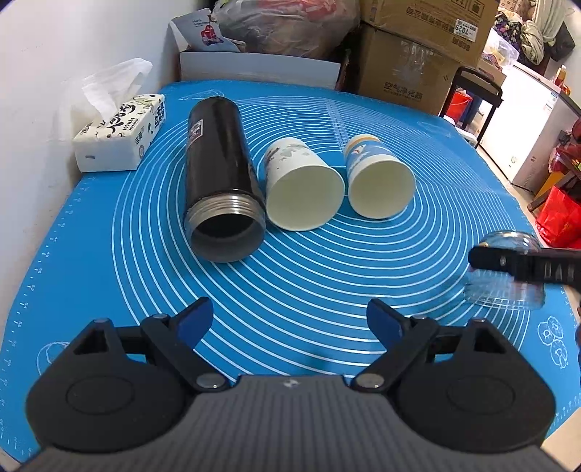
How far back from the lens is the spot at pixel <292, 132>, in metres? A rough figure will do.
The spot at pixel <292, 132> sits about 0.38 m away.

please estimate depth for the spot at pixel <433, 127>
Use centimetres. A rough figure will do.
51 cm from the camera.

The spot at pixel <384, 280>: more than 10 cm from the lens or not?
yes

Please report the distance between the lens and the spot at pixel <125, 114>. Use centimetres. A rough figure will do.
It's roughly 27 cm from the lens.

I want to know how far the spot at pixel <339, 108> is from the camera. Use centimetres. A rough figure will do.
The camera is 48 cm from the spot at pixel <339, 108>.

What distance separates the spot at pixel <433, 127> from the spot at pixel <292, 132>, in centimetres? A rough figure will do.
The distance is about 35 cm.

